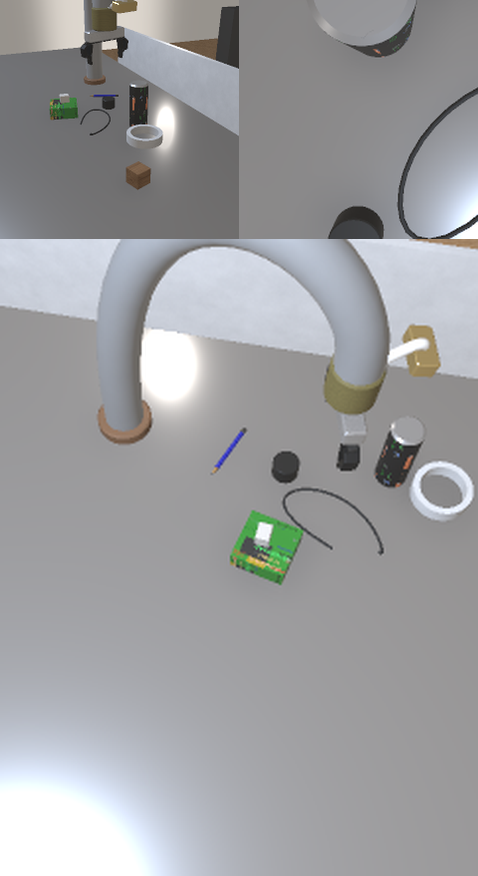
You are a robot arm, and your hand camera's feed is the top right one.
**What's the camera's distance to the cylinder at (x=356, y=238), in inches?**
~12.0 inches.

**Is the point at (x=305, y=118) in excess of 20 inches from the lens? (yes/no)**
No.

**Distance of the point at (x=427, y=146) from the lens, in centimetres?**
~32.0 centimetres.

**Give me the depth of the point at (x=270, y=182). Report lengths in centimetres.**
~33.9 centimetres.

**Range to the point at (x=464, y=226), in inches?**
~12.6 inches.

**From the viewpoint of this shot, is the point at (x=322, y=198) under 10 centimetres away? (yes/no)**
No.

